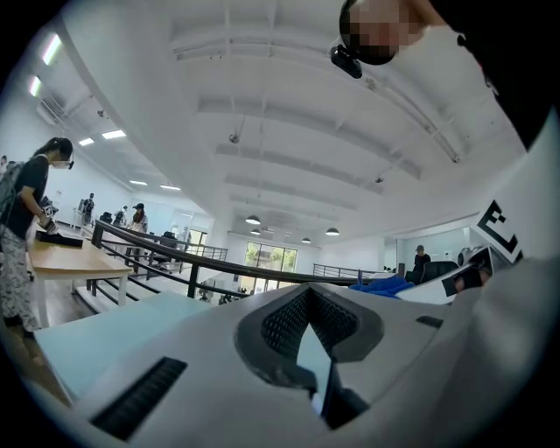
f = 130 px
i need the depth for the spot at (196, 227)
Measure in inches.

Its depth is about 204.7 inches.

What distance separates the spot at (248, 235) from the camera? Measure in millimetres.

Estimated at 7374 millimetres.

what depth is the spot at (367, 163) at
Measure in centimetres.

Depth: 311.7 centimetres.

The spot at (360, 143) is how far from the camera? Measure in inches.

94.0 inches.

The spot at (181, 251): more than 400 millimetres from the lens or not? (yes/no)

Yes.

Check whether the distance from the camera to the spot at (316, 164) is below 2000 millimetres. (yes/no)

No.

